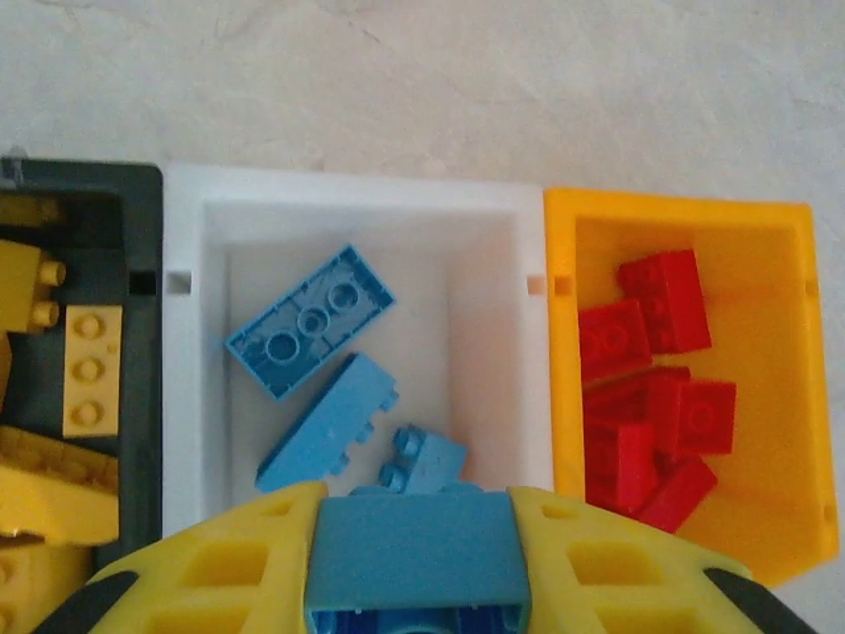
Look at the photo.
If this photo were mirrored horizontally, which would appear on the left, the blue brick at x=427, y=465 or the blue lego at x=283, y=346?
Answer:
the blue brick
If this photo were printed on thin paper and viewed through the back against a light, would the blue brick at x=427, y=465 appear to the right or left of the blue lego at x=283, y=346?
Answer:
left
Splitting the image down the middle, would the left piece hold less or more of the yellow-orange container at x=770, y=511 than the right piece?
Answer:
less
